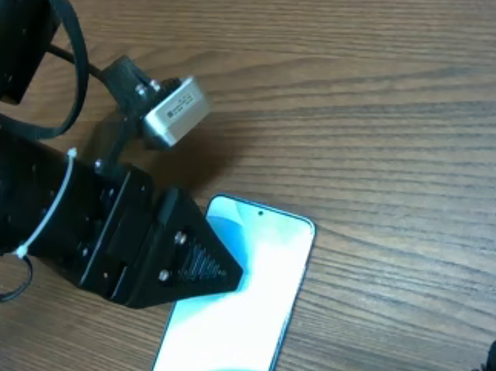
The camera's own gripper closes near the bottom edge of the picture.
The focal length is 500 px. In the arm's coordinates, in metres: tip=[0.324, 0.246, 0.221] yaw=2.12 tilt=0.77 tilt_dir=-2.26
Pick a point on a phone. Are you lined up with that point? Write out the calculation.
Phone: at (226, 327)
Where the gripper would land if lowered vertically: (359, 338)
Offset right in the picture ~ -0.083 m
Offset up in the picture ~ 0.006 m
Picture right, in the arm's axes = (cos(yaw), sin(yaw)) = (cos(2.12), sin(2.12)) = (-0.522, 0.853)
Picture up, in the arm's axes = (-sin(yaw), cos(yaw)) = (-0.853, -0.522)
Move = offset right * picture right + offset up * picture up = -0.083 * (-0.522, 0.853) + 0.006 * (-0.853, -0.522) = (0.038, -0.074) m
New position = tip + move = (0.324, 0.246) + (0.038, -0.074) = (0.362, 0.172) m
Distance to move = sqrt(0.038**2 + (-0.074)**2) = 0.083 m
Lined up (within 0.02 m)? 0.083 >= 0.02, so no
